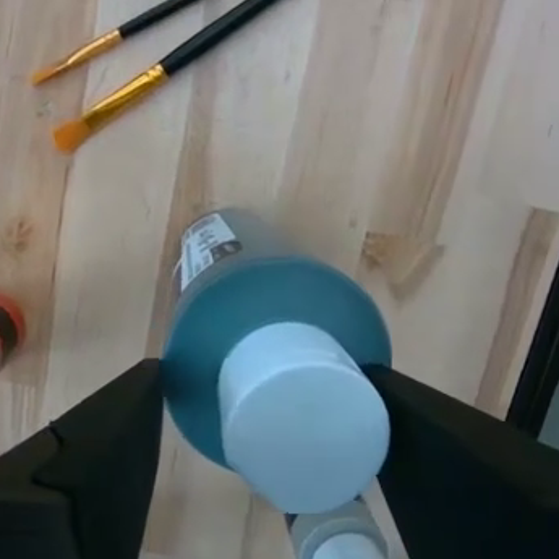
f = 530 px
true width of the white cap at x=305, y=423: 3.2 centimetres
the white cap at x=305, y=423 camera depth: 8.2 centimetres
